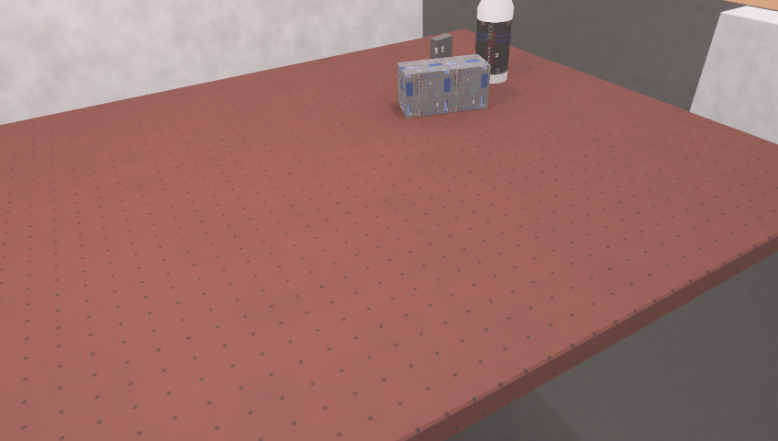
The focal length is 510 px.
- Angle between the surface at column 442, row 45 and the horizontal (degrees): 90
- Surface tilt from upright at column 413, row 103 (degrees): 0
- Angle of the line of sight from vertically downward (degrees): 55
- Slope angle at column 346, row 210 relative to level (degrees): 0
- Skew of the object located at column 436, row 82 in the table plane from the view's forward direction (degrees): 80
